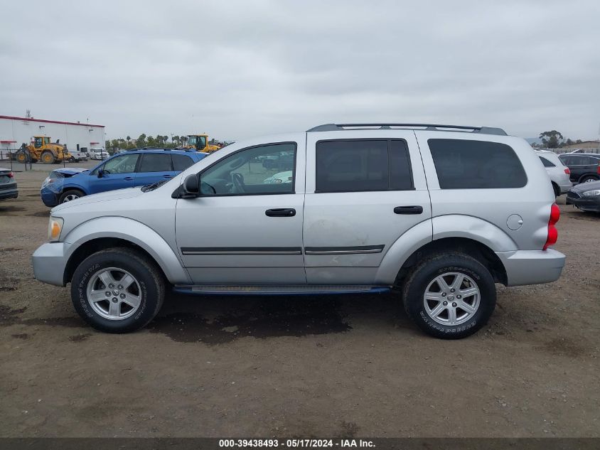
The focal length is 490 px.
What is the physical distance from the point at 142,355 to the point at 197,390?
82 cm

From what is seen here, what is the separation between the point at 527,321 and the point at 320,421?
273cm

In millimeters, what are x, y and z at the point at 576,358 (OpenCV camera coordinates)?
(2286, 1106, 4072)

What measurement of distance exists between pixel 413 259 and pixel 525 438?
1.83 meters

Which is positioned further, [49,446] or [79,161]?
[79,161]

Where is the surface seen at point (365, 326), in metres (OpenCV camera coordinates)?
(0.64, 0.99, 4.79)

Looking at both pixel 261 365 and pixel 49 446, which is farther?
pixel 261 365

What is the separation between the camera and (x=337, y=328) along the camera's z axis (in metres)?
4.74

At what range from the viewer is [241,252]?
440 centimetres

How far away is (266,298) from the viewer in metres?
5.61

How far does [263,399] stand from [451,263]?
2.00m

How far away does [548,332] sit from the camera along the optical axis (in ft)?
15.2

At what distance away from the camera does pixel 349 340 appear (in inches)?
176

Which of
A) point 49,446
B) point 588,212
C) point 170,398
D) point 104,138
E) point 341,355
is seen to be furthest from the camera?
point 104,138

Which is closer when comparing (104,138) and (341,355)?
(341,355)

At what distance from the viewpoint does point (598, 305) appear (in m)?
5.26

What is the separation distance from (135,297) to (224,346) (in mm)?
970

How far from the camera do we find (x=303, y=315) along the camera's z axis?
200 inches

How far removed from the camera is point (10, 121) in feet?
185

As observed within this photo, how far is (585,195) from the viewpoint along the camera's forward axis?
12049mm

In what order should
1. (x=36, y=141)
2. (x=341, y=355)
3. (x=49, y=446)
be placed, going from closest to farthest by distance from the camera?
(x=49, y=446)
(x=341, y=355)
(x=36, y=141)

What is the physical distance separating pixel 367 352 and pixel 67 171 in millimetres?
10911

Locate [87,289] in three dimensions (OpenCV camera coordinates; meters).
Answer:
(-1.94, 0.59, 4.51)
